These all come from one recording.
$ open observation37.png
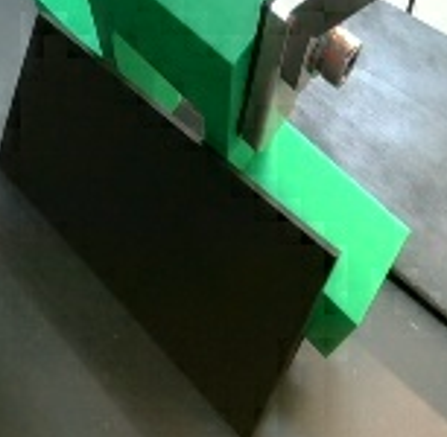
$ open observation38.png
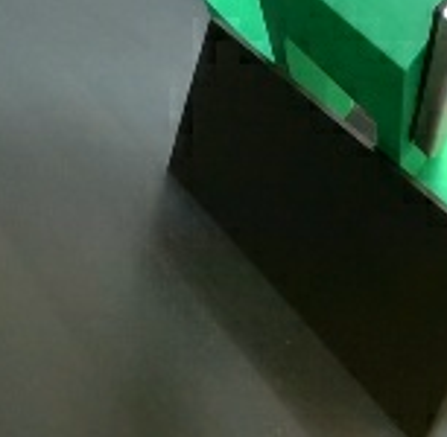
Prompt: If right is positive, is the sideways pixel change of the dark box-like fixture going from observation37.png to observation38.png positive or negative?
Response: positive

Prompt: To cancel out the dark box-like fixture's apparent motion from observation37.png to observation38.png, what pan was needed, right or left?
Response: right

